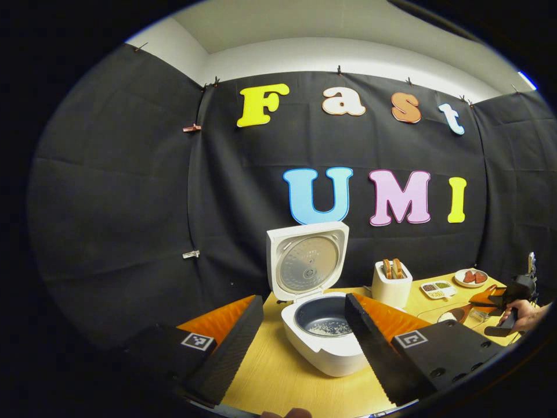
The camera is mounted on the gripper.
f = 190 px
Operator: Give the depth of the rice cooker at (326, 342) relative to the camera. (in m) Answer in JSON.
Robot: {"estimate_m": 0.291}
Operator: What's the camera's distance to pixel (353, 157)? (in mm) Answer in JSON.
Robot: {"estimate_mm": 797}
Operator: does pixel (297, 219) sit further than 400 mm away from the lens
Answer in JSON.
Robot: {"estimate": true}
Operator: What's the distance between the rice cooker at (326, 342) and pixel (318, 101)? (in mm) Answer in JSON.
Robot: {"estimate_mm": 1096}
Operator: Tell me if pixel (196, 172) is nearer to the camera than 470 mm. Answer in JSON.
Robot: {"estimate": false}
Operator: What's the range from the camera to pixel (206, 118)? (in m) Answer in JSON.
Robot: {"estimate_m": 0.889}
